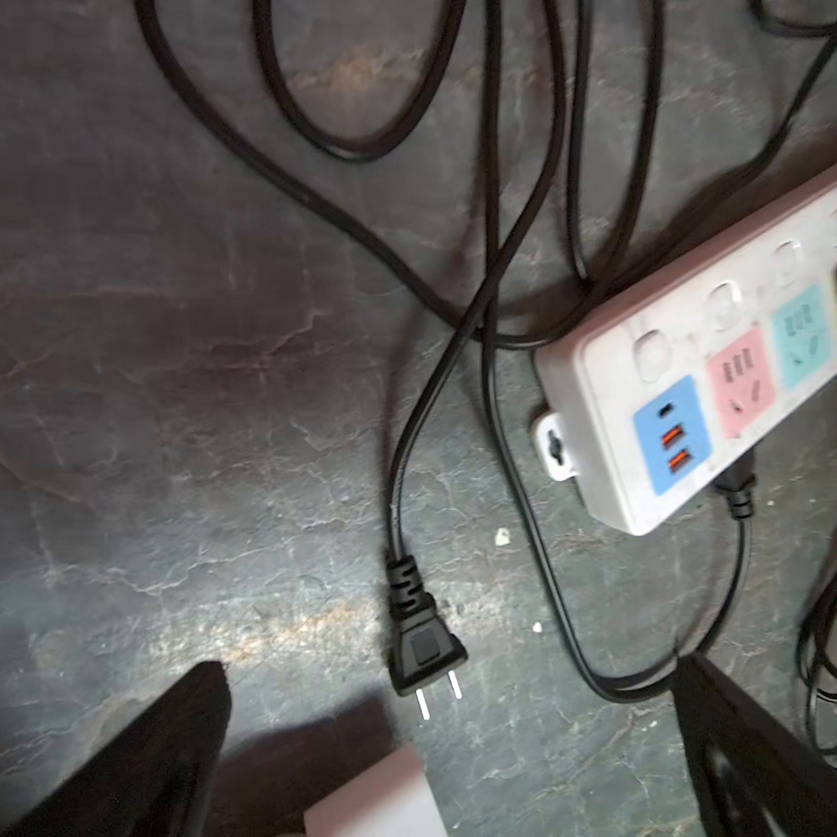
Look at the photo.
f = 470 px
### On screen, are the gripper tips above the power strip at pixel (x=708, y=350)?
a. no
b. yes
a

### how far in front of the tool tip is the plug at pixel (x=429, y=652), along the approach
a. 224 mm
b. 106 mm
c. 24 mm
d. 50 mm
d

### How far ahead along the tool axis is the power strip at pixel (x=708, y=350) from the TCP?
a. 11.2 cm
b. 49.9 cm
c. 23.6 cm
a

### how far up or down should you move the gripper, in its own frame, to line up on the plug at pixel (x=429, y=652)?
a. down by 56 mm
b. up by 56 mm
a

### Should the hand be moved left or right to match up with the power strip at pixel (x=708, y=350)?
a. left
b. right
b

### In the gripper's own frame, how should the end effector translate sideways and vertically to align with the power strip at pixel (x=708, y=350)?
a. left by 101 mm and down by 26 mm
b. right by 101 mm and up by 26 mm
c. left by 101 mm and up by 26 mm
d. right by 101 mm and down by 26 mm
b

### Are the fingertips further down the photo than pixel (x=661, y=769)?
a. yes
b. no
b

